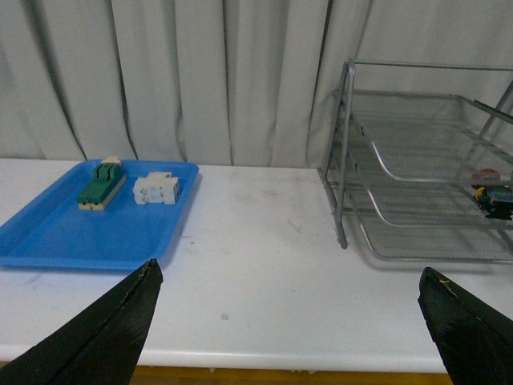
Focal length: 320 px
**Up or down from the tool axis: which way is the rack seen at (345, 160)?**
down

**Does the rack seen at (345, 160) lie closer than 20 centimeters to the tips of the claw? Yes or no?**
no

